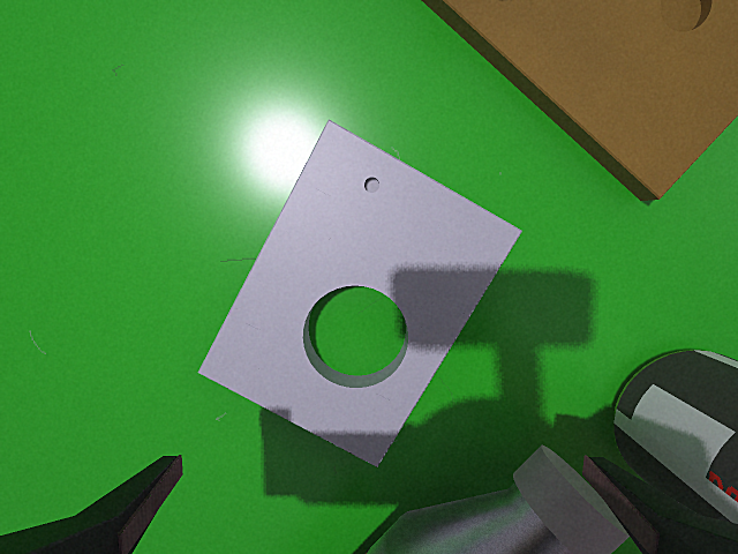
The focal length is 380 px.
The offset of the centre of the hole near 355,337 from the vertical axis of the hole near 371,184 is 5.1 cm.
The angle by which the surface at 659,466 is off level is 90 degrees.
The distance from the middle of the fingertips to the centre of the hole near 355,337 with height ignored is 2.6 cm.
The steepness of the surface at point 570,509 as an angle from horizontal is 36 degrees.
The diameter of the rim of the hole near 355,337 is 3.6 cm.
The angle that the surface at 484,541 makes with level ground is 67 degrees.
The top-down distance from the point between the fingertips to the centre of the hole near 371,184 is 7.5 cm.
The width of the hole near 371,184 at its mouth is 0.5 cm.
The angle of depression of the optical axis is 82 degrees.
